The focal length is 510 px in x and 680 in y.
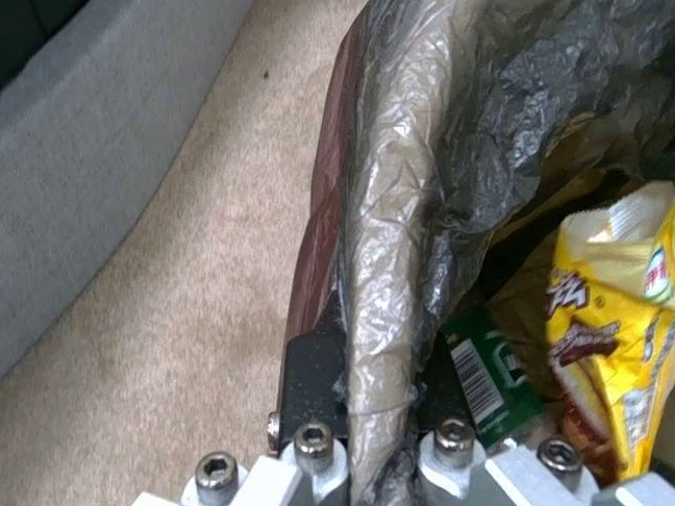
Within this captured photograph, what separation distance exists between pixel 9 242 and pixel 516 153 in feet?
1.64

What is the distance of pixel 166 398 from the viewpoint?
50.1cm

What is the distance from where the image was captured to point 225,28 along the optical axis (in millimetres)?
769

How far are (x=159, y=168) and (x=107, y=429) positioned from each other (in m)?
0.26

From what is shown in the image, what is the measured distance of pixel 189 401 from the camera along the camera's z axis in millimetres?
499

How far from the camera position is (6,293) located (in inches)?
19.31

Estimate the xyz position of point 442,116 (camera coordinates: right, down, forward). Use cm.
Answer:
(2.3, -2.3, 11.6)

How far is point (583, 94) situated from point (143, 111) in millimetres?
550

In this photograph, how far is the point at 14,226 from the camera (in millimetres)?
479

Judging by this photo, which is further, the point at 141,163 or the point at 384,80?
the point at 141,163

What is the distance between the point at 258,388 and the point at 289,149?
27.4cm

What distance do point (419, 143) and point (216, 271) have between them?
494 mm

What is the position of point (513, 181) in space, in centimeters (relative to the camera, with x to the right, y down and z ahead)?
(4.5, -1.4, 13.4)

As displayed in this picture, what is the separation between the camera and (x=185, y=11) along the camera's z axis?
651 millimetres

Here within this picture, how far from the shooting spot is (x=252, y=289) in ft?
1.86

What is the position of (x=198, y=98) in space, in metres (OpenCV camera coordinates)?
(-0.196, -0.162, 0.713)

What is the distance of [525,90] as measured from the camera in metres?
0.13

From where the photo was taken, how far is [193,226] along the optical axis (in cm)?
61.6

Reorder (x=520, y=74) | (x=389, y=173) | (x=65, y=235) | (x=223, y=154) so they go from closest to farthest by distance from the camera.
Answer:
(x=389, y=173) < (x=520, y=74) < (x=65, y=235) < (x=223, y=154)

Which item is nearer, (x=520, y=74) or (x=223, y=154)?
(x=520, y=74)

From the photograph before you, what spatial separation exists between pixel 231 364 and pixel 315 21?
496 mm

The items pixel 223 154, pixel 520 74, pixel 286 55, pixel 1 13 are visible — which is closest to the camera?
pixel 520 74
